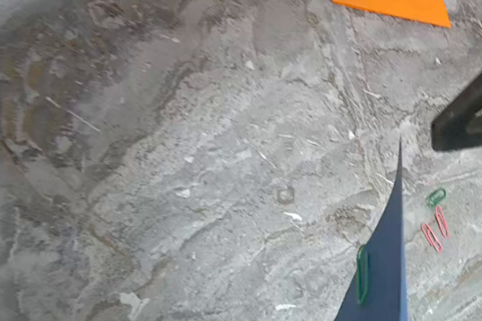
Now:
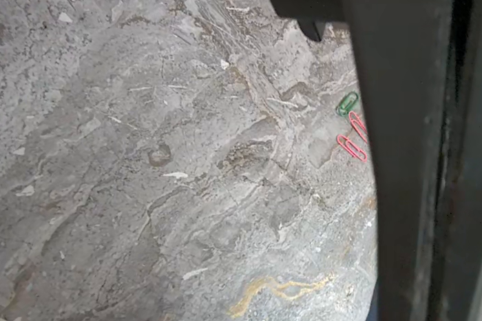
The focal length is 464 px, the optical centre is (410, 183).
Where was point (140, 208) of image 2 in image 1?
[260, 235]
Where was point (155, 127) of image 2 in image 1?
[289, 170]
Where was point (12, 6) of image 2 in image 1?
[217, 45]
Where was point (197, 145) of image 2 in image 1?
[315, 196]
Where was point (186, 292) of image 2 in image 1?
out of view
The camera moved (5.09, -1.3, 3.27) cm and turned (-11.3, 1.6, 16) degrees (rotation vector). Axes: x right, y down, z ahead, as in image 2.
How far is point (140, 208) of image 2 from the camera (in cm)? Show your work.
Match in image 1: (260, 235)
Lens distortion: small
Corrected for the turn = (260, 235) rotated by (11.3, -1.6, -16) degrees = (255, 186)
Disparity in x = 255 - 140 = 115 px
Pixels from centre = 255 - 410 = -155 px
Depth = (focal length * move right - pixels from centre * move ahead) / disparity = (464 * 5.09 - (-155) * 3.27) / 115 = (2361.76 - (-506.85)) / 115 = 2868.61 / 115 = 24.9 cm
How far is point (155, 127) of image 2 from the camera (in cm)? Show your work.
Match in image 1: (289, 170)
Lens distortion: small
Corrected for the turn = (289, 170) rotated by (11.3, -1.6, -16) degrees = (261, 115)
Disparity in x = 261 - 155 = 106 px
Pixels from centre = 261 - 410 = -149 px
Depth = (focal length * move right - pixels from centre * move ahead) / disparity = (464 * 5.09 - (-149) * 3.27) / 106 = (2361.76 - (-487.23)) / 106 = 2848.99 / 106 = 26.9 cm
